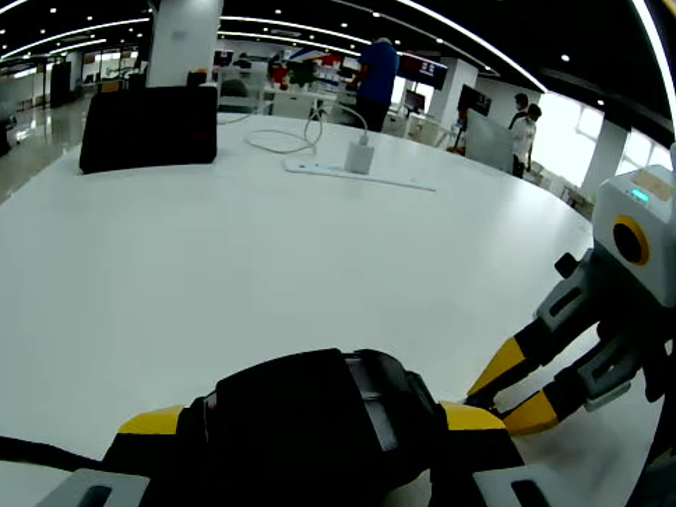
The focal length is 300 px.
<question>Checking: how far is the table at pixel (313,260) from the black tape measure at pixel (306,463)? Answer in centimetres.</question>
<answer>21.0</answer>
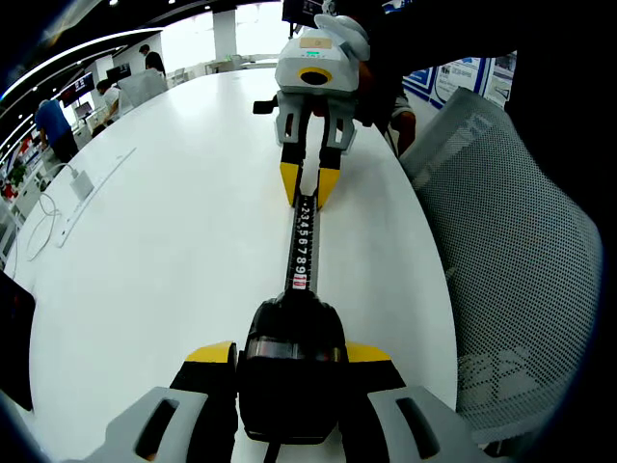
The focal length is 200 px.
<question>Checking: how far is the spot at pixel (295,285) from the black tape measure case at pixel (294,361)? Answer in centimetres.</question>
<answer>9.9</answer>
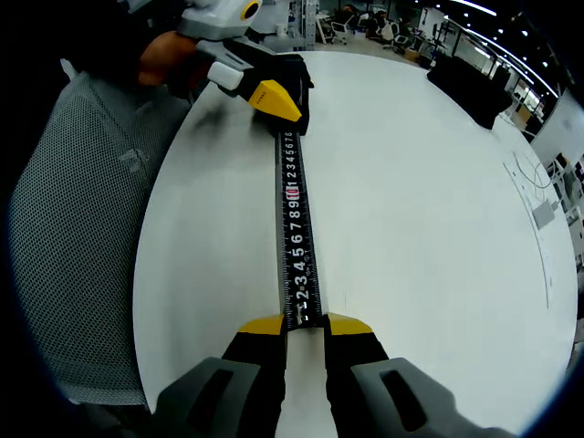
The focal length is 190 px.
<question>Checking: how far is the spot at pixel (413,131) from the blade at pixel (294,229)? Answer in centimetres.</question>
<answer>22.1</answer>
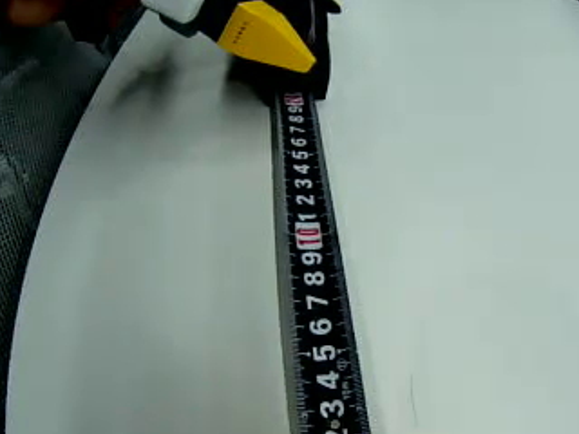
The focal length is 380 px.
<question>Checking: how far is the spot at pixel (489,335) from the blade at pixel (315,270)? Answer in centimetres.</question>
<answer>7.4</answer>
